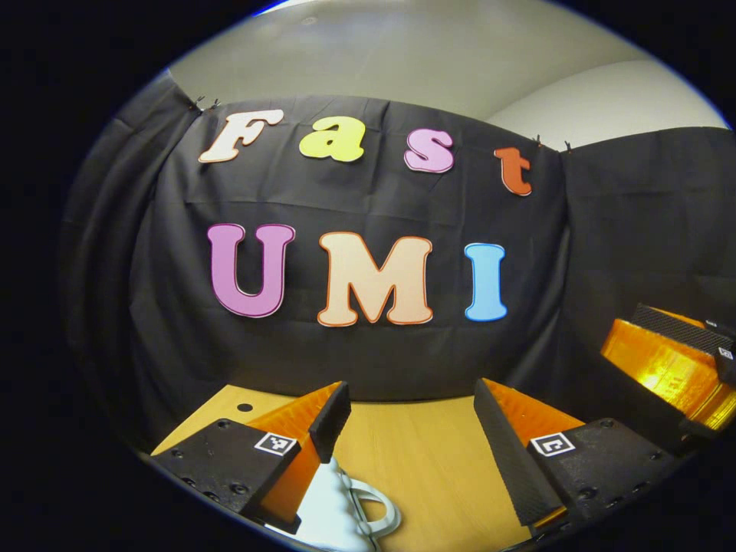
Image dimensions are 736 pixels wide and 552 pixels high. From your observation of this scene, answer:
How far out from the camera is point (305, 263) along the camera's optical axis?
0.678 m

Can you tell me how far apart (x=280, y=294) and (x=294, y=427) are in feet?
2.035

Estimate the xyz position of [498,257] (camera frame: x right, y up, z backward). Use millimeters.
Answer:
(441, 76, -747)

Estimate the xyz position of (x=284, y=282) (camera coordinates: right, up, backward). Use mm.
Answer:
(-240, -19, -670)

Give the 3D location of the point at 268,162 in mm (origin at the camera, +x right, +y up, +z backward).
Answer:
(-338, 408, -670)

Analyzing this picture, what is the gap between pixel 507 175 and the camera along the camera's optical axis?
788 mm

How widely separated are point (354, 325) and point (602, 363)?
3.157 ft

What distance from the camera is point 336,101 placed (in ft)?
2.290

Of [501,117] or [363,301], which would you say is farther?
[501,117]

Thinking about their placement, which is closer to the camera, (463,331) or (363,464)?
(363,464)

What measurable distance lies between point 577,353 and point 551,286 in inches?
12.95

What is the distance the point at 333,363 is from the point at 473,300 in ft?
1.617

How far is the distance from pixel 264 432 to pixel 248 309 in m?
0.676

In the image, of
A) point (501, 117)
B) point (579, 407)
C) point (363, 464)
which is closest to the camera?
point (363, 464)

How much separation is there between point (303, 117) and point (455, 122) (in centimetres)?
59.6

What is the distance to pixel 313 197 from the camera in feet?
2.235

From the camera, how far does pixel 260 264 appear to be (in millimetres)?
668

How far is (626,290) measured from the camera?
0.576 m

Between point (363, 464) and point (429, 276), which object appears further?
point (429, 276)

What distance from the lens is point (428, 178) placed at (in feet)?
2.439

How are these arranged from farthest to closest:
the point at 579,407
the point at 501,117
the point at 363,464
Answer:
the point at 501,117 → the point at 579,407 → the point at 363,464

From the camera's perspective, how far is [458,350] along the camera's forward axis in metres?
0.720

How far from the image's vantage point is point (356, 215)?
2.277 feet
